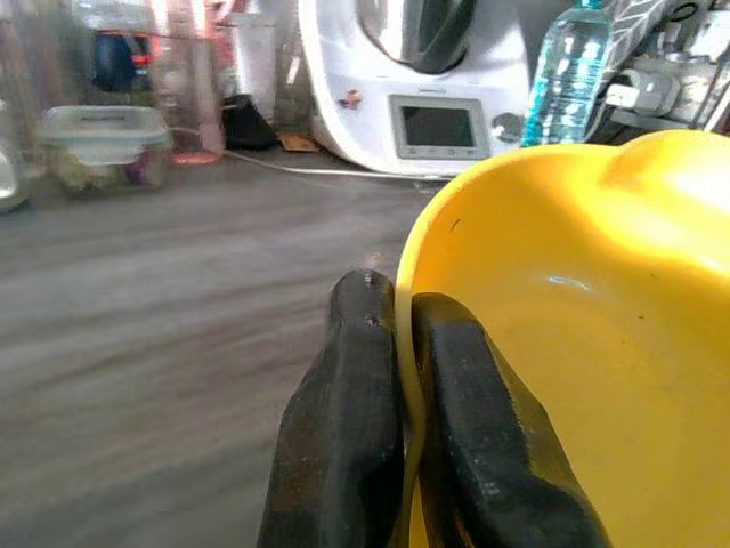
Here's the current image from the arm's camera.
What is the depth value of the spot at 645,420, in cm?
It's 13.7 cm away.

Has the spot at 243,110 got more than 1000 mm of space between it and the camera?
No

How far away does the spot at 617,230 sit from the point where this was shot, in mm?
The camera is 145 mm from the spot at 617,230.

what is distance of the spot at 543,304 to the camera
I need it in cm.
Its depth is about 14.9 cm.

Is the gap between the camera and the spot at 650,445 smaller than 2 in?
No

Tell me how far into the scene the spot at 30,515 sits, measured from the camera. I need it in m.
I'd say 0.167 m.

